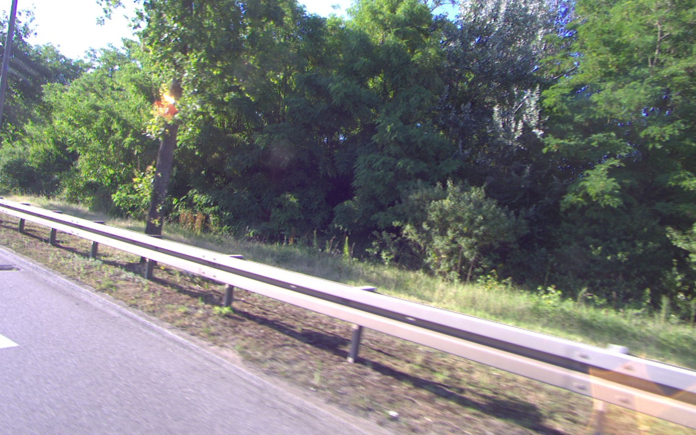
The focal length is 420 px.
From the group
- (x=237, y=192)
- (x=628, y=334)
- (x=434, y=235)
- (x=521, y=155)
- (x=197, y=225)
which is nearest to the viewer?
(x=628, y=334)

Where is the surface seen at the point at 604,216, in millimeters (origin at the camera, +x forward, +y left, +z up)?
(11361, -6760, 15)

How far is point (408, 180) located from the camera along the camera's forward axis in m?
12.9

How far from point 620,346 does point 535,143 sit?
815cm

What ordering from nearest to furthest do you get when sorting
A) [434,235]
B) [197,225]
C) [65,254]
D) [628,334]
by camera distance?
[628,334] → [65,254] → [434,235] → [197,225]

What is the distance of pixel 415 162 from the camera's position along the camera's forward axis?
13.0 m

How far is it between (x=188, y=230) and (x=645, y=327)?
1426cm

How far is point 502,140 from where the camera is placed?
11.7 metres

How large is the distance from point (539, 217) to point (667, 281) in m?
3.44

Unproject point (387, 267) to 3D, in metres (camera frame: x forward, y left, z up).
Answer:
(11.82, -1.08, -1.36)

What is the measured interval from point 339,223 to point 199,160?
626 centimetres

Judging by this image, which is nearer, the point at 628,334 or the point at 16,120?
the point at 628,334

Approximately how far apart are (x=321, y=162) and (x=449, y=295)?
322 inches

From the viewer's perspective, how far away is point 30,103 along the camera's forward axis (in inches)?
595

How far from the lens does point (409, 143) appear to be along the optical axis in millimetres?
12910

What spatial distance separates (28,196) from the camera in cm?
2309

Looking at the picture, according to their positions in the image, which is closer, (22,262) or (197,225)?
(22,262)

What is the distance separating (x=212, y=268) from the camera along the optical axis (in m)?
4.97

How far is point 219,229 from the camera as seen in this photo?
15.8 meters

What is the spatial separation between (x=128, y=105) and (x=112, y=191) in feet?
15.4

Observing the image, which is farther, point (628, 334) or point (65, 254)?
point (65, 254)

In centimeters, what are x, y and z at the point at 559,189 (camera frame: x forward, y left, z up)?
(1171, -577, 74)

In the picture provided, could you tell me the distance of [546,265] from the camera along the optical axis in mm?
12631
